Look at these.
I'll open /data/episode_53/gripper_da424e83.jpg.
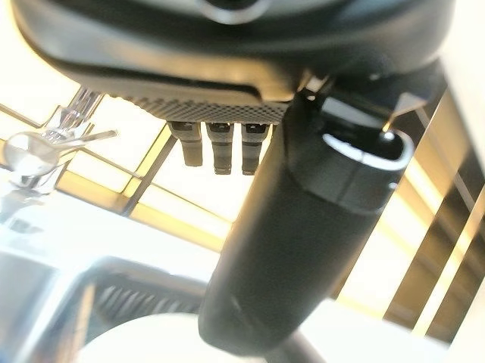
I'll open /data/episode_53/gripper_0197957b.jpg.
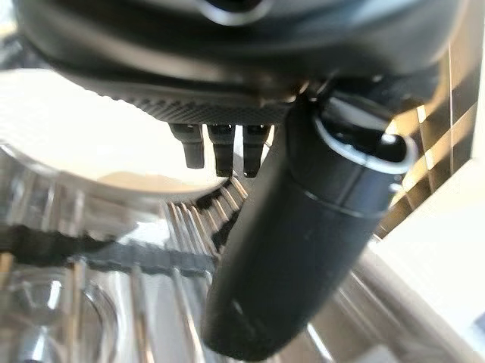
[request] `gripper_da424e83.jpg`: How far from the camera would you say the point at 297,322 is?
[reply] ~6.9 centimeters.
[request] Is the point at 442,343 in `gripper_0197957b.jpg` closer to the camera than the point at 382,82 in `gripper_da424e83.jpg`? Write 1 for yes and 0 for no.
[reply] 0
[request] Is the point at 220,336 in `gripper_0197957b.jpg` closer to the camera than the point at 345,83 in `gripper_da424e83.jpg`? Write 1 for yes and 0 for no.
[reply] 0
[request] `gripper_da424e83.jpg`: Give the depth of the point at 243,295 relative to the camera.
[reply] ~6.7 centimeters.
